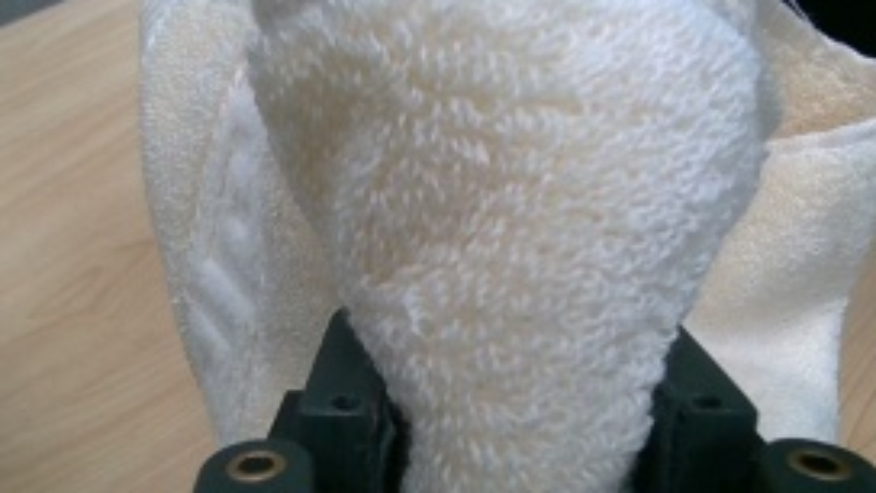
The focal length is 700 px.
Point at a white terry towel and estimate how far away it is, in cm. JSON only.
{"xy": [513, 95], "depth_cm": 7.6}
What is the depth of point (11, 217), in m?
0.325
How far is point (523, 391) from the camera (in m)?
0.076
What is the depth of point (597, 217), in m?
0.076
